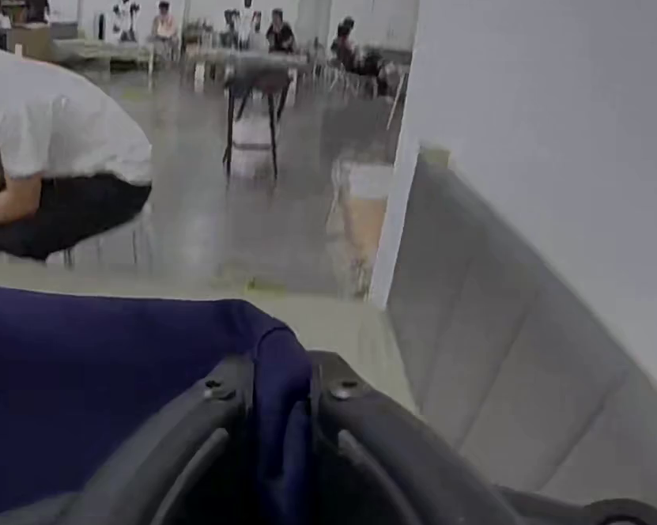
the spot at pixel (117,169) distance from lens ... 110.7 centimeters.
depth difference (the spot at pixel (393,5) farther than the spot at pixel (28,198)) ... 610.7 centimeters.
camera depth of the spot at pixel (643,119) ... 38.0 centimeters.
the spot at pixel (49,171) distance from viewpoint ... 100.0 centimeters.
